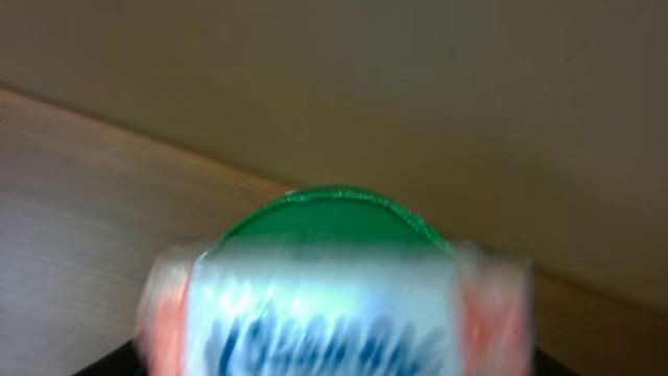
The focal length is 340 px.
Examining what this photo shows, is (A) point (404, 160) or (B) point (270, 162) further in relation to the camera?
(B) point (270, 162)

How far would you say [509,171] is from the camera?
26.3 centimetres

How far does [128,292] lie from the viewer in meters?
0.279

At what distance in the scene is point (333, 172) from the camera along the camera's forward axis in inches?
12.86

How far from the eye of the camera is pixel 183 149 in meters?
0.355

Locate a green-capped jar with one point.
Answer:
(334, 282)

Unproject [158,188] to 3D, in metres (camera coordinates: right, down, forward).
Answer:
(-0.168, 0.001, 0.327)

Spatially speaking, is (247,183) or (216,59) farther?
(247,183)

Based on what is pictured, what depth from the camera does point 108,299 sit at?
0.896ft

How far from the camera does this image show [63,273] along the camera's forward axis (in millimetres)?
274

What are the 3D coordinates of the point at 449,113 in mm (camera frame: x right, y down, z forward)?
(80, -50, 228)

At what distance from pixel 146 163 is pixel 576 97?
358 millimetres

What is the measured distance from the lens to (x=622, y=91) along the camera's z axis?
18.3 centimetres

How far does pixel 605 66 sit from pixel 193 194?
329mm

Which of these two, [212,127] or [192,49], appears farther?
[212,127]

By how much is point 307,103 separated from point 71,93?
0.784ft

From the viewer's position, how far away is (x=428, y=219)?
0.356 m

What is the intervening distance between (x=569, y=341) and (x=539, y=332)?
0.037 meters
